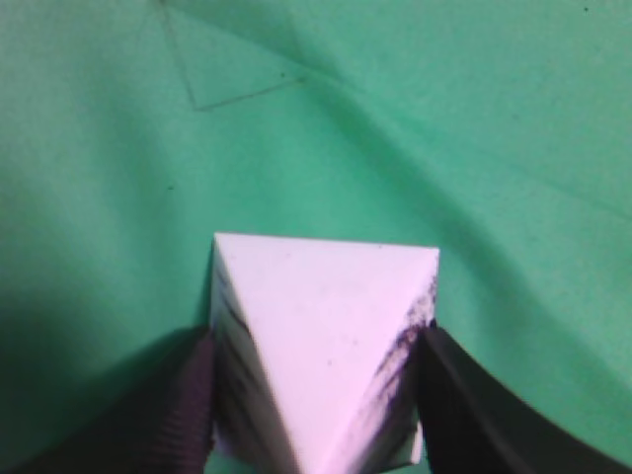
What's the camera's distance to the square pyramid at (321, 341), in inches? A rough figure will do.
~4 in

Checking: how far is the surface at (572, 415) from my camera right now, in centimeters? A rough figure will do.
~14 cm

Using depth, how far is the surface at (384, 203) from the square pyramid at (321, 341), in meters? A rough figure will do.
~0.04 m

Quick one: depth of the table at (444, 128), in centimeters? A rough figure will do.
~13 cm

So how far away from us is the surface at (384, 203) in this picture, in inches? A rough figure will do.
~5 in

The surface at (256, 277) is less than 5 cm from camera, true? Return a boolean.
false

